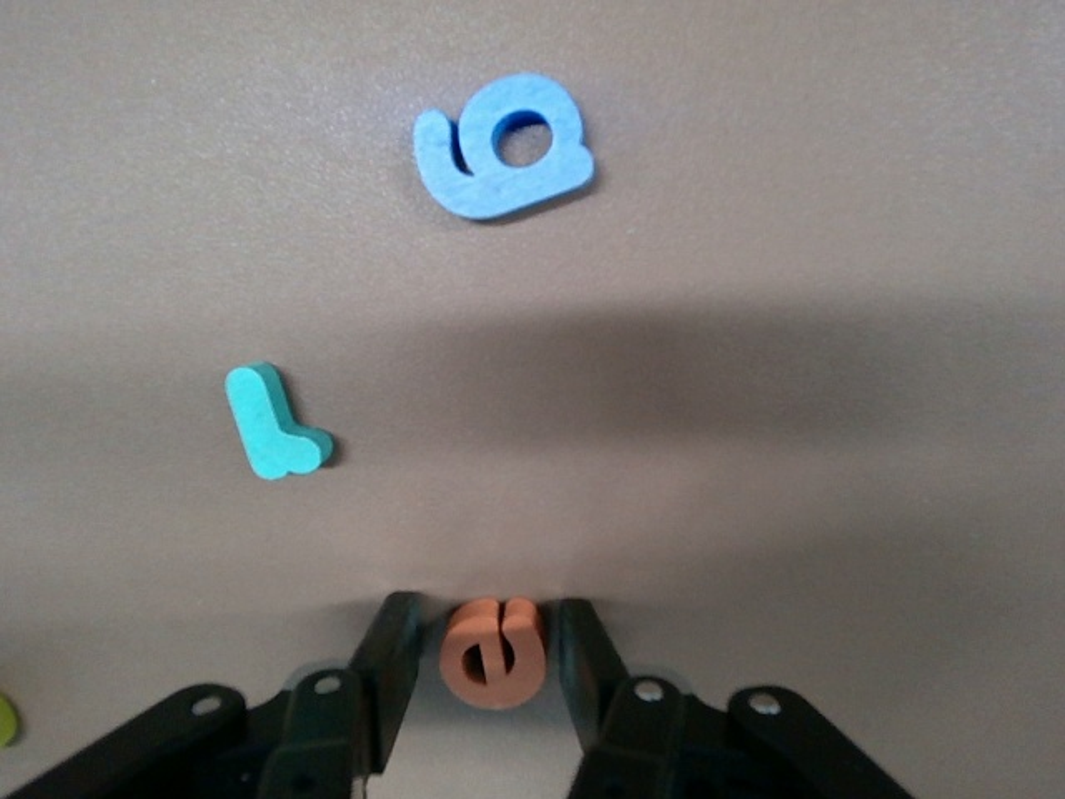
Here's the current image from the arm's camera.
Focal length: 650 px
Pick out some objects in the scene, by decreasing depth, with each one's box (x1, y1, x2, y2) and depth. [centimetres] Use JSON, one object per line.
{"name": "blue foam letter", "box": [225, 361, 333, 479], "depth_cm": 13.8}
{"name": "blue foam letter", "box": [414, 73, 594, 220], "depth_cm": 12.4}

